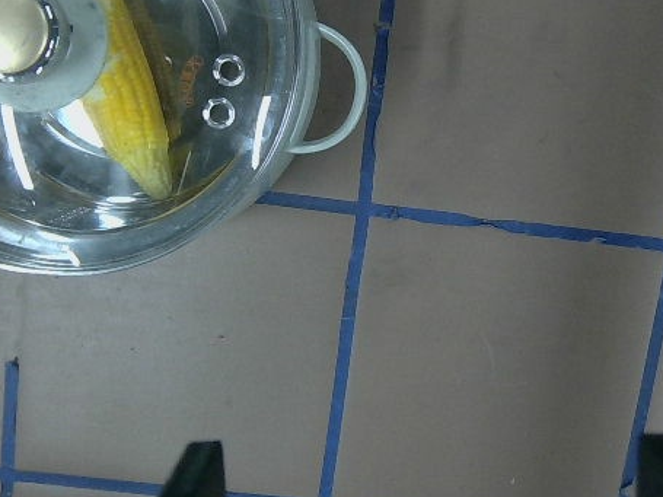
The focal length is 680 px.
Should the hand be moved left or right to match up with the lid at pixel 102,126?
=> Left!
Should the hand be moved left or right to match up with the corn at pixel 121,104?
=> Left!
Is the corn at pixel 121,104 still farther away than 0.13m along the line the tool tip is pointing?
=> yes
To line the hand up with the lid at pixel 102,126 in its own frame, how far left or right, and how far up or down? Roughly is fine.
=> Move the gripper 17cm to the left and 8cm up.
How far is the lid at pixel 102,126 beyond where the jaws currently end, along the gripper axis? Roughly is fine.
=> Something like 24cm.
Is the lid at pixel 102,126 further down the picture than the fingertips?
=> No.
